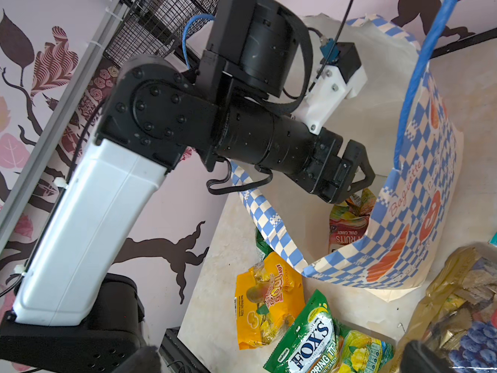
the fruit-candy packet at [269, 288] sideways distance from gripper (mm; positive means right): -27
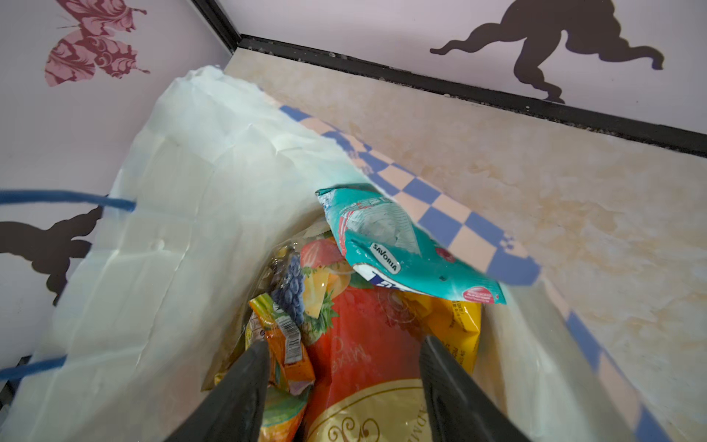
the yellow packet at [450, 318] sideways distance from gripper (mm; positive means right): +86
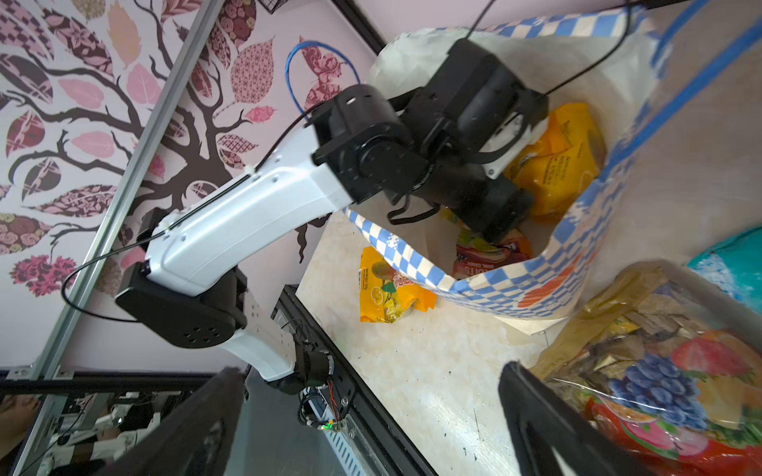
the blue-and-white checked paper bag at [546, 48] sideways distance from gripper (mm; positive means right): +166
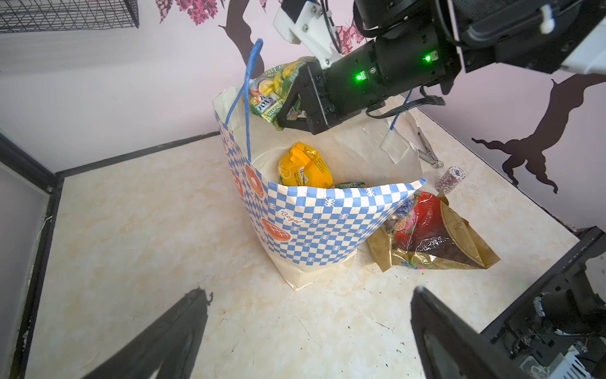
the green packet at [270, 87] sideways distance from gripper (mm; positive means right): -50
